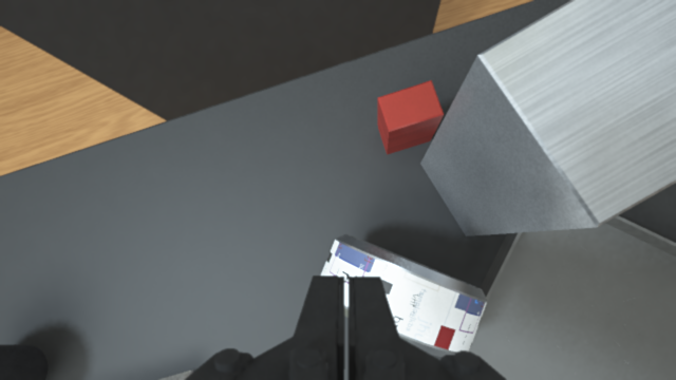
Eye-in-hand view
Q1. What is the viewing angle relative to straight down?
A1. 10°

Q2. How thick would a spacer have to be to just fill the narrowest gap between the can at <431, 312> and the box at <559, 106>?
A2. 1.1 inches

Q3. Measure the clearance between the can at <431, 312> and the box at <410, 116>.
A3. 2.3 inches

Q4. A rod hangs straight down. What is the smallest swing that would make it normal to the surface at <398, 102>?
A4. 0°

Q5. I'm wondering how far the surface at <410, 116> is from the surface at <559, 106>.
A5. 4.2 inches

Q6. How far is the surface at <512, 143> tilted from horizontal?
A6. 90°

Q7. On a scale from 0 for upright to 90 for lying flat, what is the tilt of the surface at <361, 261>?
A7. 55°

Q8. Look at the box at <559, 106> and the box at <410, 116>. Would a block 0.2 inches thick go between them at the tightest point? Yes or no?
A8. yes

